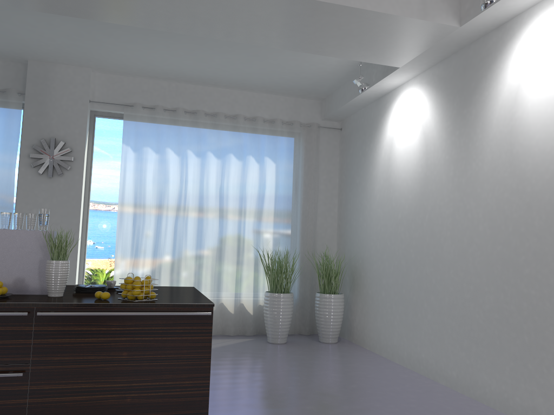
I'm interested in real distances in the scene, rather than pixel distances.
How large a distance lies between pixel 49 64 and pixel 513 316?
5985 mm

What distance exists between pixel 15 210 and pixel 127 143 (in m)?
1.65

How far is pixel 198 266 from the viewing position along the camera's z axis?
6567 millimetres

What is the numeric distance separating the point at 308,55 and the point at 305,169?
76.5 inches

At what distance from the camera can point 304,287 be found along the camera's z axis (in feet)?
22.9

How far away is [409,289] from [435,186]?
3.88 feet

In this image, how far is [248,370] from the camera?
4.83 meters

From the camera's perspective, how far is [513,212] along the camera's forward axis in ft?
12.6

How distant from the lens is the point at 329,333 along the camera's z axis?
6.34 meters

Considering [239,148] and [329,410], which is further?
[239,148]

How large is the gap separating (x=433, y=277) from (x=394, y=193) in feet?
4.03

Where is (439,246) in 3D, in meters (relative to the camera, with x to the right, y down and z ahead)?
(1.61, 0.38, 4.75)

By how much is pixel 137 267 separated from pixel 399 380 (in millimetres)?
3605

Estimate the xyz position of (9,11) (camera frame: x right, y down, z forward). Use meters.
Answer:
(-2.67, -1.97, 4.80)

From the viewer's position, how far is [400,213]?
18.1 ft

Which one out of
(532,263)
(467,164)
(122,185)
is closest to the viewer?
(532,263)

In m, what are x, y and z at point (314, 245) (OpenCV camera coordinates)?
(0.55, 0.55, 7.06)

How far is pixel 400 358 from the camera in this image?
5.32 meters

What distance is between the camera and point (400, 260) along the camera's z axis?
17.8ft

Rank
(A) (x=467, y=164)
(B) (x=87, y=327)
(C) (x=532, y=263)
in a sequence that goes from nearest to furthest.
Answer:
(B) (x=87, y=327)
(C) (x=532, y=263)
(A) (x=467, y=164)

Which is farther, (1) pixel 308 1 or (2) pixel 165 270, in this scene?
(2) pixel 165 270

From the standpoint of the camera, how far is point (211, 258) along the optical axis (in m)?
6.61

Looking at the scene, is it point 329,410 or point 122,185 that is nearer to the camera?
point 329,410
